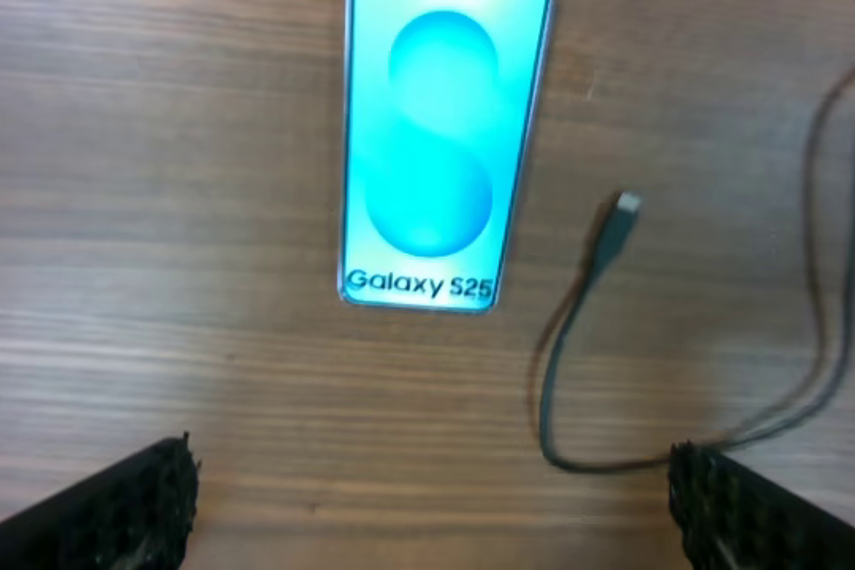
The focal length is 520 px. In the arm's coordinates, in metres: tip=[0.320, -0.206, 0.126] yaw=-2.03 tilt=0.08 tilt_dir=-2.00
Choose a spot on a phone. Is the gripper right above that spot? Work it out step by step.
Phone: at (444, 54)
Going straight down, the gripper lands at: (415, 229)
Gap right in the image ~ 0.011 m
Gap up in the image ~ 0.066 m
Image right, in the arm's axes = (cos(yaw), sin(yaw)) = (cos(-2.03), sin(-2.03)) = (-0.443, -0.896)
Image up, in the arm's axes = (-sin(yaw), cos(yaw)) = (0.896, -0.443)
Move = gap right * image right + gap up * image up = 0.011 * (-0.443, -0.896) + 0.066 * (0.896, -0.443) = (0.054, -0.039) m
Target = tip + move = (0.320, -0.206) + (0.054, -0.039) = (0.374, -0.245) m
Length of the move = sqrt(0.054**2 + (-0.039)**2) = 0.067 m
Lined up (within 0.02 m)? 0.067 >= 0.02, so no
